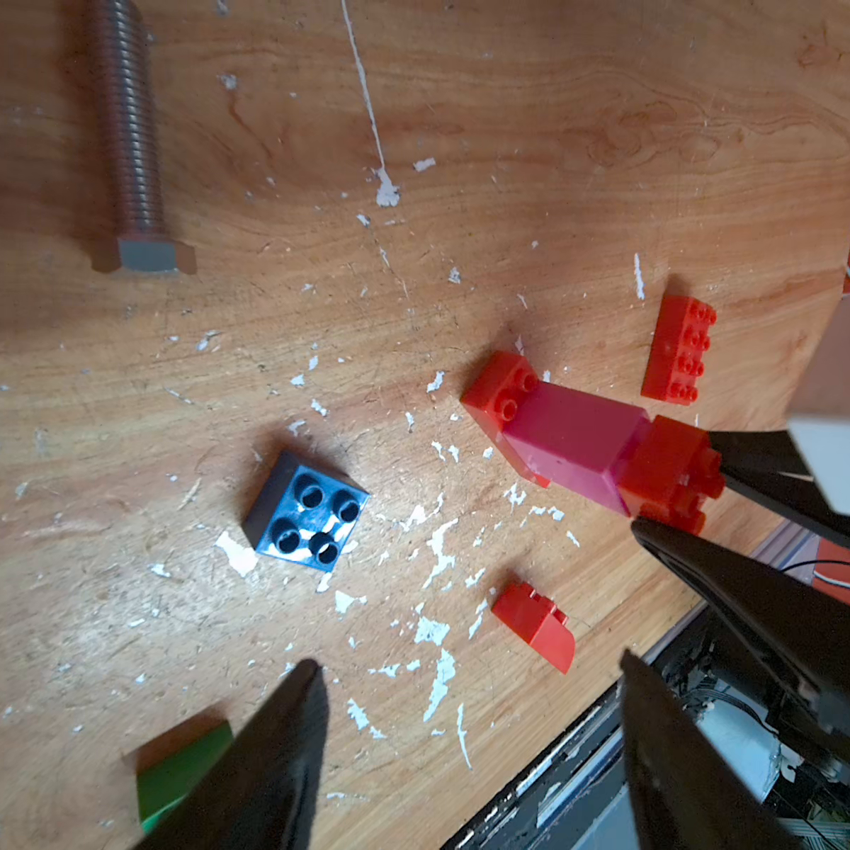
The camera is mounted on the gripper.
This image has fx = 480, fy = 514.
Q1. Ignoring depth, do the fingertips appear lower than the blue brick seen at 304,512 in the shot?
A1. yes

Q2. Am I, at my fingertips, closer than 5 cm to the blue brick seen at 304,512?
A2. no

